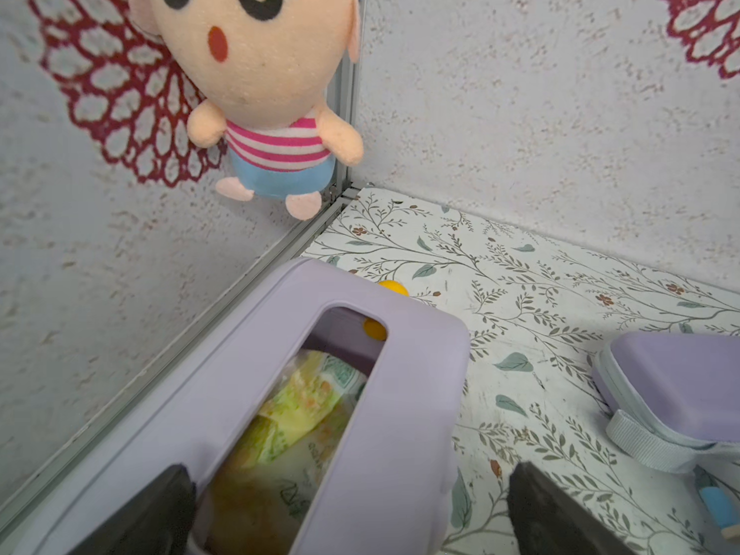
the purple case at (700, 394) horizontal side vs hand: Right
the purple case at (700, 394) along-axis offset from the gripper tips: 0.088 m
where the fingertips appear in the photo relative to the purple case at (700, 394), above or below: Below
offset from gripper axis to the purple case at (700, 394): Right 0.202 m, then down 0.053 m
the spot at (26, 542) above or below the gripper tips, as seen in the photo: Below
